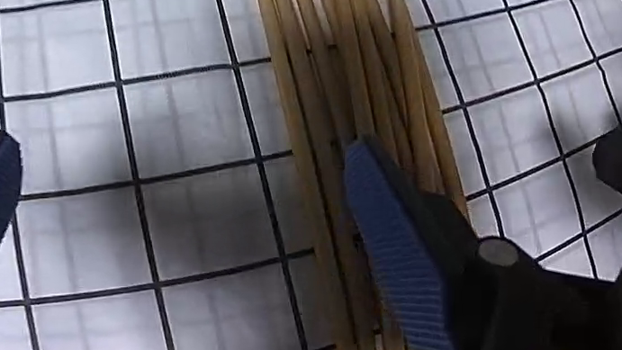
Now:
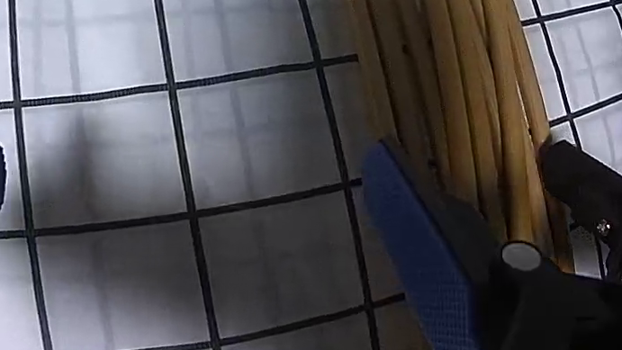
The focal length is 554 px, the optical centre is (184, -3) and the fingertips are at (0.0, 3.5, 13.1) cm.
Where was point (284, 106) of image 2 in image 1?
[229, 195]
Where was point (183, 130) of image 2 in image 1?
[146, 217]
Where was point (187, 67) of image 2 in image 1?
[149, 166]
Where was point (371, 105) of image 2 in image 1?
[303, 192]
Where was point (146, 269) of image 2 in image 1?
[121, 328]
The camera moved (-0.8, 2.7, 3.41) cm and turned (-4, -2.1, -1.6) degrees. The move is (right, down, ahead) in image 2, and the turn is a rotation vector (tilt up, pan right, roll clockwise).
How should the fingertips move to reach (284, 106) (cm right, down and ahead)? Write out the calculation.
Same point in image 1: (229, 195)
Lens distortion: too large to triangulate
Depth ~ 16.4 cm
Right of the camera = (x - centre x) * depth / focal length = (284 - 184) * 16.4 / 554 = 3.0 cm
Down from the camera = (y - centre y) * depth / focal length = (106 - (-3)) * 16.4 / 554 = 3.2 cm
Offset = (right, down, depth) - fingertips = (3.0, 3.2, 16.4) - (0.0, 3.5, 13.1) = (3.0, -0.3, 3.3) cm
Between the fingers? no
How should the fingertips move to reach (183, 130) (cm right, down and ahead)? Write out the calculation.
Same point in image 1: (146, 217)
Lens distortion: too large to triangulate
Depth ~ 16.0 cm
Right of the camera = (x - centre x) * depth / focal length = (183 - 184) * 16.0 / 554 = 0.0 cm
Down from the camera = (y - centre y) * depth / focal length = (130 - (-3)) * 16.0 / 554 = 3.8 cm
Offset = (right, down, depth) - fingertips = (0.0, 3.8, 16.0) - (0.0, 3.5, 13.1) = (0.0, 0.3, 2.9) cm
Between the fingers? no
